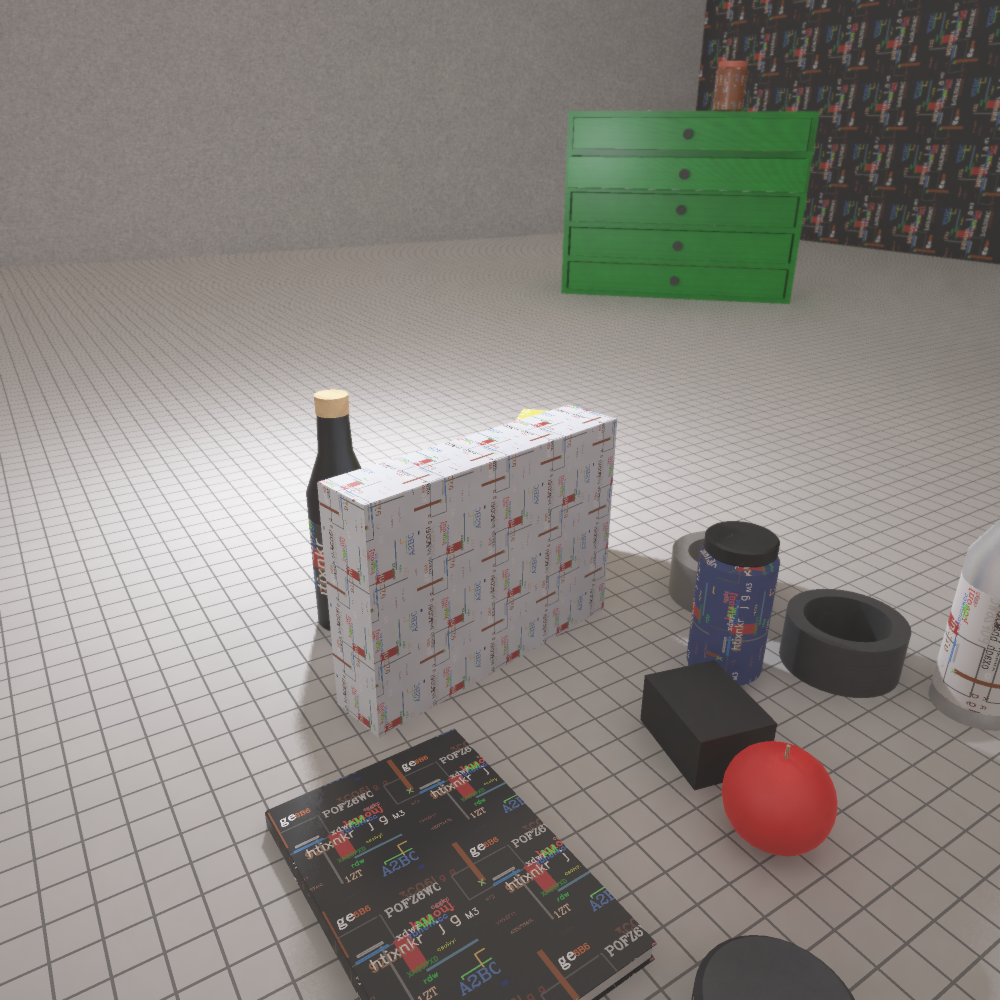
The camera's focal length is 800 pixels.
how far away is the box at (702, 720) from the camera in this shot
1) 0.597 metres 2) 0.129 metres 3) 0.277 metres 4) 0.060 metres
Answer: 1
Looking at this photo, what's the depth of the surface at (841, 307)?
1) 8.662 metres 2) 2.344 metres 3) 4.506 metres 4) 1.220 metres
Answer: 2
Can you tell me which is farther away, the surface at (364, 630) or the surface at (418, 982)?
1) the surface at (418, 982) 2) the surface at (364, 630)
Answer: 2
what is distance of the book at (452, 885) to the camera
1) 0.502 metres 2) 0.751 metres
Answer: 1
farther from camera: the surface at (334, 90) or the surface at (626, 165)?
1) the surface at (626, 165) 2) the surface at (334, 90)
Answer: 2
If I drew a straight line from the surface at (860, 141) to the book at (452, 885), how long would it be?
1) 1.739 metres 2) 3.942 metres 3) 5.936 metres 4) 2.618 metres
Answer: 2
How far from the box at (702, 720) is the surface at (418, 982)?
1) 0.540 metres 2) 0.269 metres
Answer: 2
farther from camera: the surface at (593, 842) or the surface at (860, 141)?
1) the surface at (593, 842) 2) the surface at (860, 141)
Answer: 2
